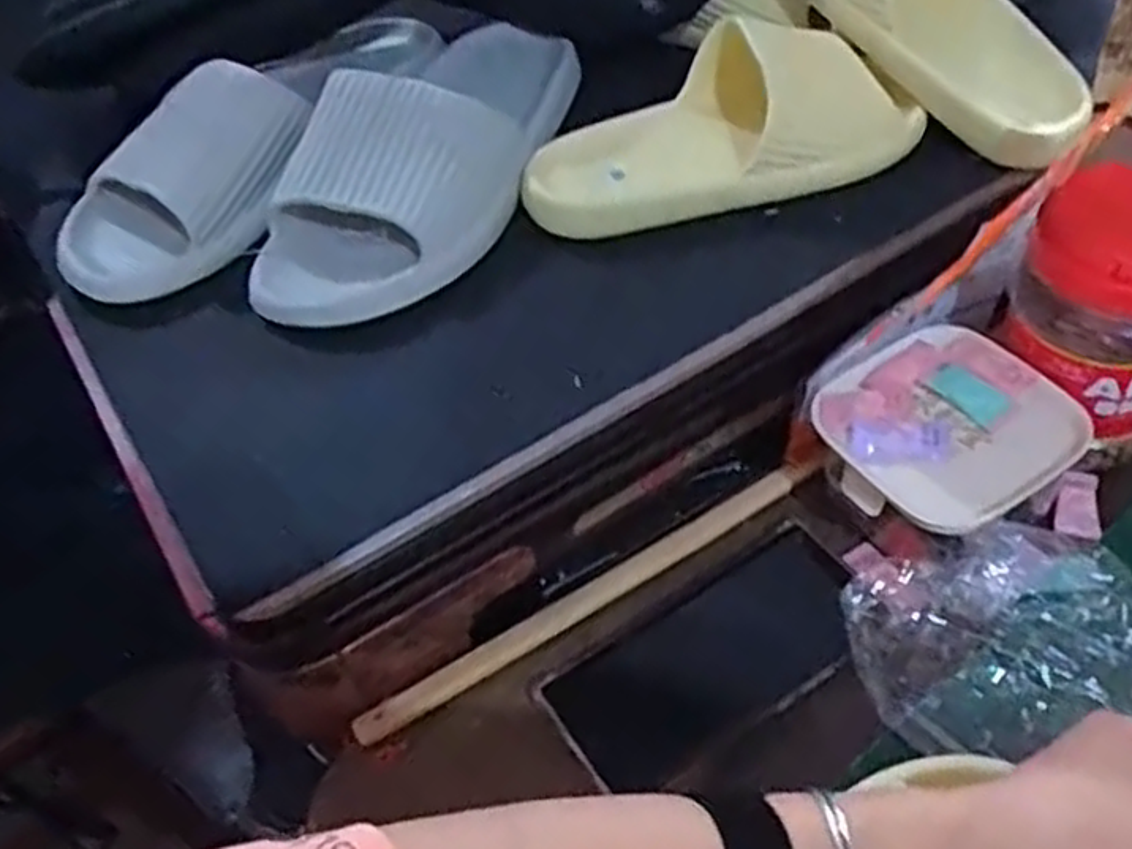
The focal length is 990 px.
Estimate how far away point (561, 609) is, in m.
0.52
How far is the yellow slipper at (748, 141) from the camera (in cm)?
56.4
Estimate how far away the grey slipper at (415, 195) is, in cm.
56.5
